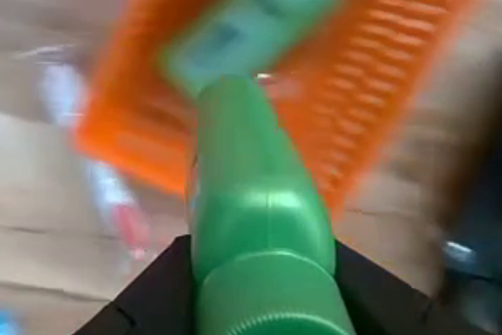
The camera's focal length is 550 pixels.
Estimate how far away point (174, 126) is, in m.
0.262
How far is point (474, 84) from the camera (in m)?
0.276
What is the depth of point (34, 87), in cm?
25.2
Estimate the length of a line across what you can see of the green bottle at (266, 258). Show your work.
Real span ~ 2.3 cm
Endpoints: (192, 263), (334, 255)
Apparent span = sqrt((334 - 192)**2 + (263 - 255)**2) = 142 px
